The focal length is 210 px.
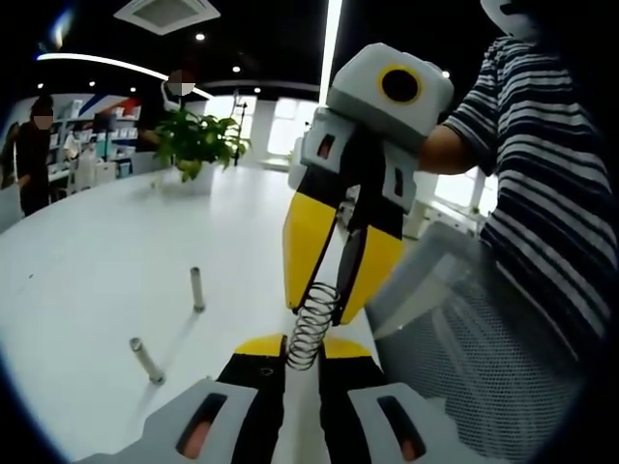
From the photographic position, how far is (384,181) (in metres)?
0.109

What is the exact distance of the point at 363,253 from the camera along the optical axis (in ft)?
0.285

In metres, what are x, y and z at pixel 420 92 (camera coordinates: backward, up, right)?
(-0.088, 0.092, 0.071)

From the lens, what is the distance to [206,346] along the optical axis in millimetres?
173

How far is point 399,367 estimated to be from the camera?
19.4cm

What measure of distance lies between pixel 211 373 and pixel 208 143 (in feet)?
2.229

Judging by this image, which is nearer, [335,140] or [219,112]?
[335,140]

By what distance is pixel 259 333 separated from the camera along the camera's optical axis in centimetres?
20.9

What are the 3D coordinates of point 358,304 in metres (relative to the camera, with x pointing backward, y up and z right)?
(-0.081, -0.027, 0.022)

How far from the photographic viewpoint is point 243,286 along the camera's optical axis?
27.9 cm

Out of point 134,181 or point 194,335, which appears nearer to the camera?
point 194,335

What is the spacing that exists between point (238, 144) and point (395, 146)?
0.734 meters

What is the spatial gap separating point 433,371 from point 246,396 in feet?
0.707

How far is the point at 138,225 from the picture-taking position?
0.370 m

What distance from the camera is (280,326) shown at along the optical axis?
0.226 meters

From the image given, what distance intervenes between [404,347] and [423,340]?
0.088 feet

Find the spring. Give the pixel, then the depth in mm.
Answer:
(311,324), 87 mm

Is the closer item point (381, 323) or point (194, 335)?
point (194, 335)
